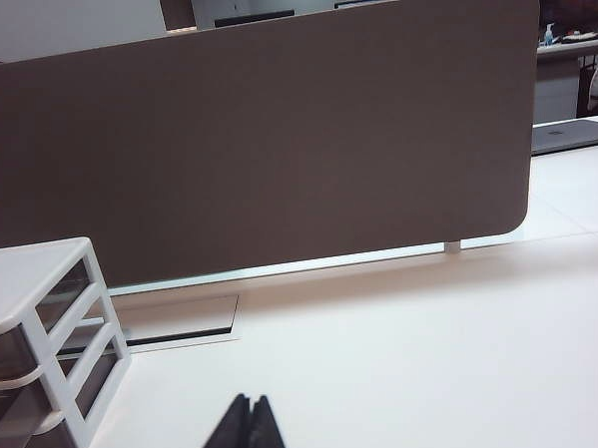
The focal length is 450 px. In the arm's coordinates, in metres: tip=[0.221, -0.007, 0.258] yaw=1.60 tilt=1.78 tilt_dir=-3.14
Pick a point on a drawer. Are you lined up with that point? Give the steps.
Drawer: at (41, 349)
Where the gripper would land if lowered straight down: below the picture
Error right in the picture ≈ -0.224 m
Error up in the picture ≈ 0.242 m
Picture right, in the arm's axes = (cos(yaw), sin(yaw)) = (cos(1.60), sin(1.60)) = (-0.029, 1.000)
Picture up, in the arm's axes = (-sin(yaw), cos(yaw)) = (-1.000, -0.029)
Move = error right · picture right + error up · picture up = -0.224 · (-0.029, 1.000) + 0.242 · (-1.000, -0.029) = (-0.236, -0.231) m
Target = tip + move = (0.221, -0.007) + (-0.236, -0.231) = (-0.015, -0.238) m
Length of the move = √((-0.236)² + (-0.231)²) = 0.330 m
Lined up (within 0.02 m)? 0.330 ≥ 0.02, so no
